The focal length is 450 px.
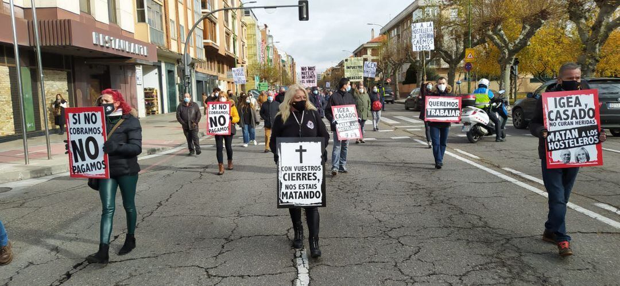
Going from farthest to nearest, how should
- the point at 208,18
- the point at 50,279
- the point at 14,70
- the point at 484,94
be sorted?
the point at 208,18, the point at 14,70, the point at 484,94, the point at 50,279

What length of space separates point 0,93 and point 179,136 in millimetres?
6025

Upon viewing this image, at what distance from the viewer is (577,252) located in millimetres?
4148

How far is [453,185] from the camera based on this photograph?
285 inches

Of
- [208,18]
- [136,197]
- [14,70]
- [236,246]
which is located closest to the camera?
[236,246]

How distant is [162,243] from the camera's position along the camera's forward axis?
4758 millimetres

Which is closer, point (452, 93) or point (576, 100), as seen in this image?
point (576, 100)

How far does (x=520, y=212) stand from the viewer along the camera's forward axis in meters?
5.53

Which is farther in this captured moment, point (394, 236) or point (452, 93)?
point (452, 93)

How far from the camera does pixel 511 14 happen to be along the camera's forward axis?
2695 cm

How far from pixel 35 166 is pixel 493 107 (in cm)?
1142

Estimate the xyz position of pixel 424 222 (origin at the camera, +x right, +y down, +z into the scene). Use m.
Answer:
(1.34, 0.93, 5.26)

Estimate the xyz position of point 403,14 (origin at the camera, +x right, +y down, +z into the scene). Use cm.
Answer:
(1535, -2121, 7419)

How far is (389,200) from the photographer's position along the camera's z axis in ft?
21.1

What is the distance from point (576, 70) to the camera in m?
4.35

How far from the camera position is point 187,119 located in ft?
38.3

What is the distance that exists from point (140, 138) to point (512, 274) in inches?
142

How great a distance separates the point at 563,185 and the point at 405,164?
521cm

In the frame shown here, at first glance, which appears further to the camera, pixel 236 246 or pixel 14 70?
pixel 14 70

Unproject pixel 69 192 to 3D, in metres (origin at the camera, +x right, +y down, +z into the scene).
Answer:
(-4.06, 0.84, 7.62)

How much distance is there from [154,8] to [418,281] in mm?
27600

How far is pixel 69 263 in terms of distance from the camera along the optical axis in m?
4.26

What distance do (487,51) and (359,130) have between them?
39649mm
